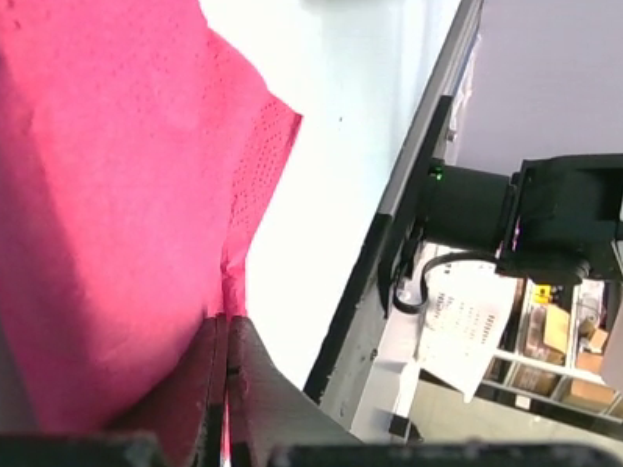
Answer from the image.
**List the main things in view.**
pink cloth, white table, gripper, black robotic device, papers, shelf with boxes

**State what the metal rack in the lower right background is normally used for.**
storing things

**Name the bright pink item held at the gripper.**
a piece of cloth

